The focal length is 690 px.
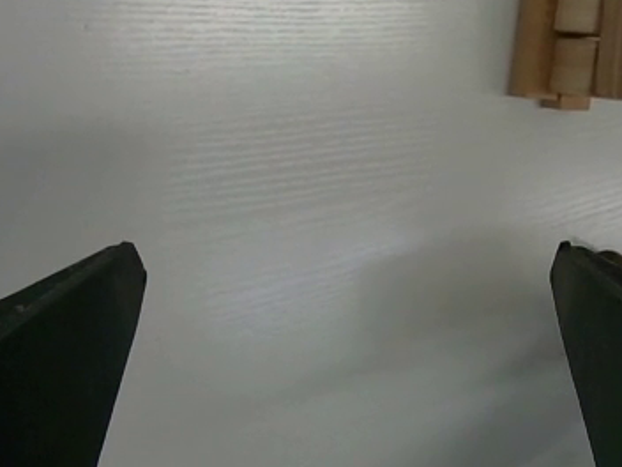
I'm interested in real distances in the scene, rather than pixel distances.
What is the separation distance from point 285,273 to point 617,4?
0.212 metres

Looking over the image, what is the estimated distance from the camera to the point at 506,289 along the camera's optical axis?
1.363 ft

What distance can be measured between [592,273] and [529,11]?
0.919 ft

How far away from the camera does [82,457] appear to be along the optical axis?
0.127 metres

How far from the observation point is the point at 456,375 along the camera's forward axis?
0.418 meters

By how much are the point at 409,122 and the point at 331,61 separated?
0.182 ft

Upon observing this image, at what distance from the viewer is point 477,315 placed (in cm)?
41.2

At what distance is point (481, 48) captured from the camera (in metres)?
0.359

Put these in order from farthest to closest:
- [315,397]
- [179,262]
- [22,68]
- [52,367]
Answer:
[315,397] > [179,262] > [22,68] > [52,367]

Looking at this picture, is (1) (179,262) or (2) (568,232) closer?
(1) (179,262)

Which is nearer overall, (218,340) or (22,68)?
(22,68)

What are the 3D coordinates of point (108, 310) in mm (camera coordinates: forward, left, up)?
(136, 38, -14)

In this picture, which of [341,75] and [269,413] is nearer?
[341,75]

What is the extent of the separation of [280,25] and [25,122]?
0.115m

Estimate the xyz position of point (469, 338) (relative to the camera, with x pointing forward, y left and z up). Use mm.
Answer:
(413, -95, -62)

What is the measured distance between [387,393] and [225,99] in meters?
0.192

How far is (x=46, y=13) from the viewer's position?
0.272 metres

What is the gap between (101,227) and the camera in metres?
0.306

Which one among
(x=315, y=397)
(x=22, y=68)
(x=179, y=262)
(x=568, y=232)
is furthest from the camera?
(x=568, y=232)

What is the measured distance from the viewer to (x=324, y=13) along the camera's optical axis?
318 millimetres

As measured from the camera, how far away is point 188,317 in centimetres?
33.4

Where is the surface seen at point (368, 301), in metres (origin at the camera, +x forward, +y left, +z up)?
(0.376, -0.032, -0.036)

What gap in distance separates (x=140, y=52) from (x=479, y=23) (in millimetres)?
177
